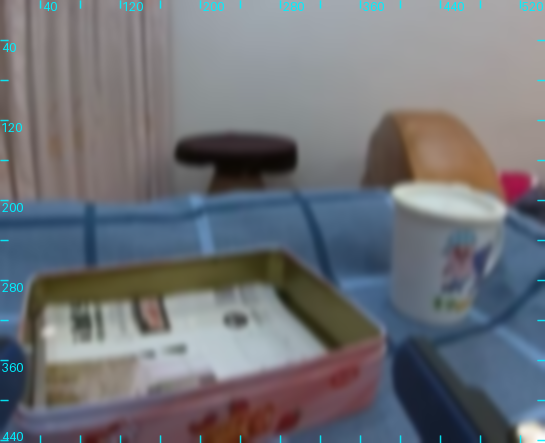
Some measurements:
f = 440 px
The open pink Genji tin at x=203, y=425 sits 19.5 cm from the camera.
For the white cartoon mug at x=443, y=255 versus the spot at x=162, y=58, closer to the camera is the white cartoon mug at x=443, y=255.
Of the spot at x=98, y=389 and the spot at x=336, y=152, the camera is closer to the spot at x=98, y=389.
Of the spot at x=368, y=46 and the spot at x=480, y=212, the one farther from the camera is the spot at x=368, y=46.
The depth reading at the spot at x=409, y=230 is 32.7 cm.
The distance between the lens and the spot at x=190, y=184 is 271.4 cm.
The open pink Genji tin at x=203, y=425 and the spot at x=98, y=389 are 8.6 cm apart.
